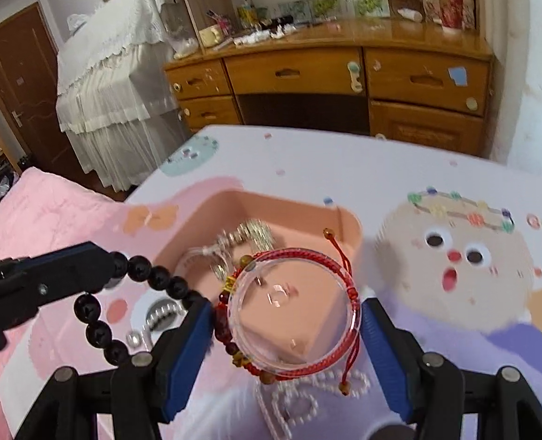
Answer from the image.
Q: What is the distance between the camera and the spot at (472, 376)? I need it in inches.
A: About 2.4 in.
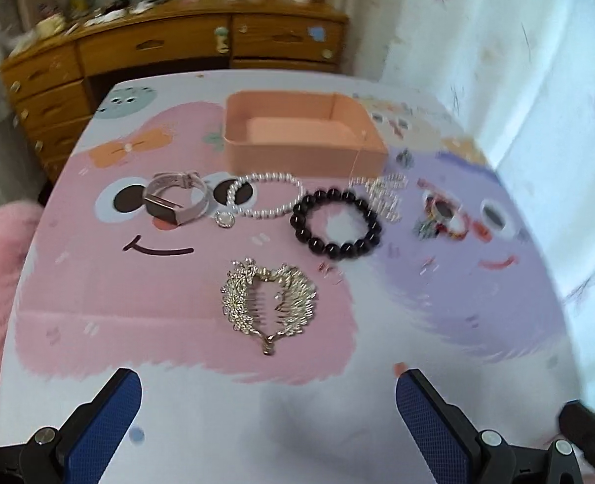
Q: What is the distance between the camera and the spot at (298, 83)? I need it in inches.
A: About 19.5 in.
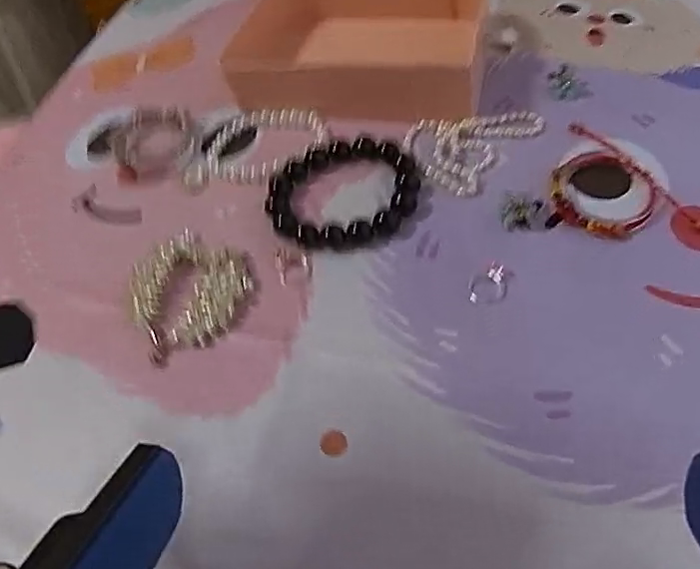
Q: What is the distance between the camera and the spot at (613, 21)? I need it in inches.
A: About 16.6 in.
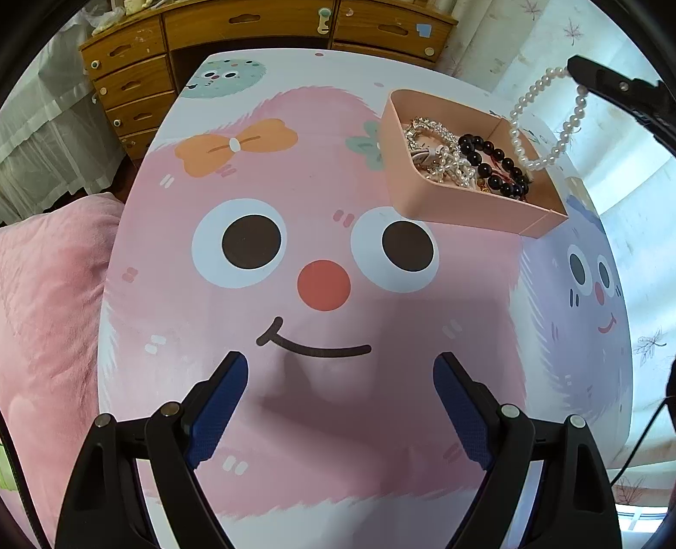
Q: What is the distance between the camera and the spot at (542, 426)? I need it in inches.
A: About 2.3 in.
